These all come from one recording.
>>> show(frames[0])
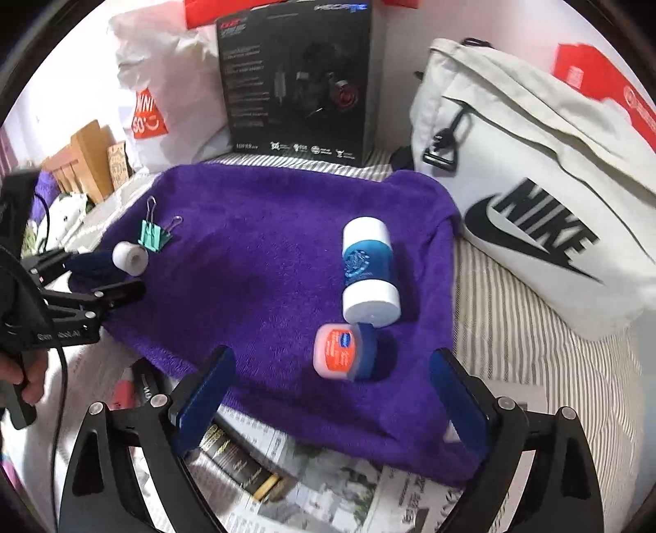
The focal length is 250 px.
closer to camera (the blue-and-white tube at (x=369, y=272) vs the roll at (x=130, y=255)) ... The blue-and-white tube.
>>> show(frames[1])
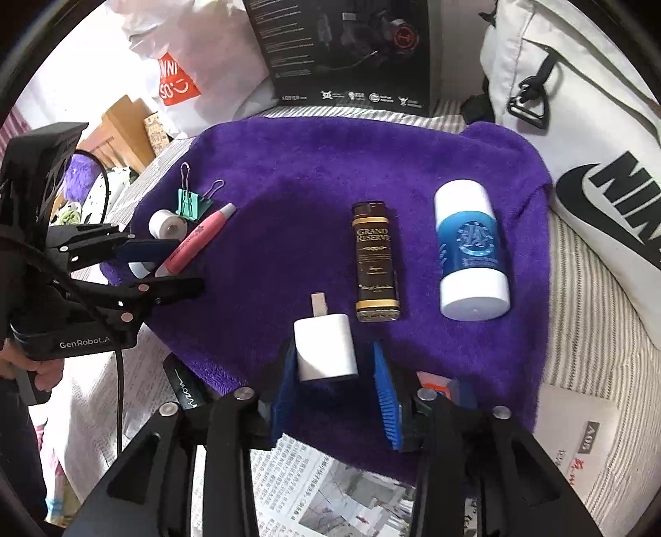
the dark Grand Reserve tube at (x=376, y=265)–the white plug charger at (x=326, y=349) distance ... 0.057 metres.
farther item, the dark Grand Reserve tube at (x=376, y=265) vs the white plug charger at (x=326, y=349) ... The dark Grand Reserve tube.
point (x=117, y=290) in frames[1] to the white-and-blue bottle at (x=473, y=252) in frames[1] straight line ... 0.192 metres.
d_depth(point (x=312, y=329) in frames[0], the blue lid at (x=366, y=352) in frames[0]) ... 0.031 metres.
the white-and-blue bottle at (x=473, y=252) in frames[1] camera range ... 0.107 metres.
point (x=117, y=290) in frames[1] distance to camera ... 0.107 metres.
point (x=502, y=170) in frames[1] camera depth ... 0.140 metres.
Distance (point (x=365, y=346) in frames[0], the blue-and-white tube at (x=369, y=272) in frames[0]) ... 0.045 metres.
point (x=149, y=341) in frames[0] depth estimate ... 0.124 metres.
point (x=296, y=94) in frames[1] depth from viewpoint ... 0.271 metres.
